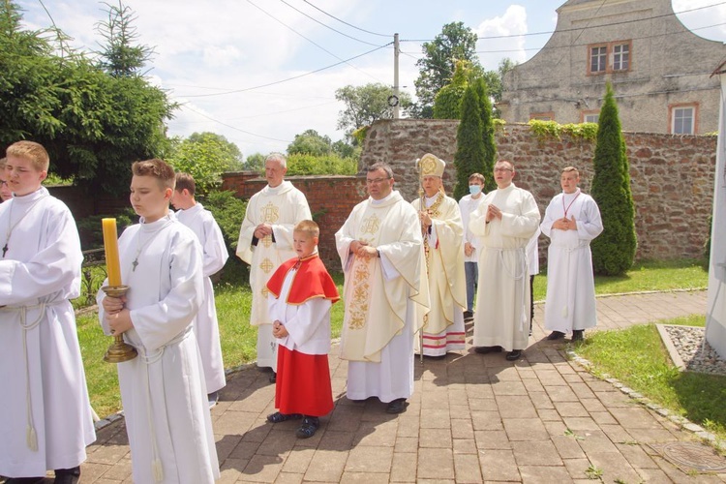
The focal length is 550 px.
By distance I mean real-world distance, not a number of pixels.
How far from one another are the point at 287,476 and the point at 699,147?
48.2 feet

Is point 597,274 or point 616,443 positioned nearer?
point 616,443

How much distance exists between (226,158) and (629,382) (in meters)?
10.1

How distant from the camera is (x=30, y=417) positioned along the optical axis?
3.46 meters

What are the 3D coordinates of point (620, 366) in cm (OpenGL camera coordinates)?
(274, -132, -589)

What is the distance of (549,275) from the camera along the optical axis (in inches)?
292

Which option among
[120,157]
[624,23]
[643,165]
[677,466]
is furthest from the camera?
[624,23]

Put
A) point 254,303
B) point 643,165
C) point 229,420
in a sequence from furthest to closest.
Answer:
1. point 643,165
2. point 254,303
3. point 229,420

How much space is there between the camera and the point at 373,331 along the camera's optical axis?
486 centimetres

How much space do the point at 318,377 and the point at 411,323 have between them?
1.08 m

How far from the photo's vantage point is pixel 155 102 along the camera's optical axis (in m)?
12.4

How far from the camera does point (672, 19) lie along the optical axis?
24.0 metres

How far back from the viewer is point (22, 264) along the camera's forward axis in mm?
3393

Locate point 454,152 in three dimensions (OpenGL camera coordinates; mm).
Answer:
(2085, 2041, -12625)

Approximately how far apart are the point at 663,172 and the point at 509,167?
9.77m

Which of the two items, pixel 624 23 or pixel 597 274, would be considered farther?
pixel 624 23

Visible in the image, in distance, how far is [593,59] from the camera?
2516 centimetres

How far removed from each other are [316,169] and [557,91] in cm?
1227

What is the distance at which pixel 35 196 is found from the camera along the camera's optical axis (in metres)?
3.68

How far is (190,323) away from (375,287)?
2.12 metres

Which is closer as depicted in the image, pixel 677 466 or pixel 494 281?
pixel 677 466

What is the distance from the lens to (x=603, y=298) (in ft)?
32.7

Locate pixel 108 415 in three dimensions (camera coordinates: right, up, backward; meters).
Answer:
(-2.22, -1.52, -4.84)
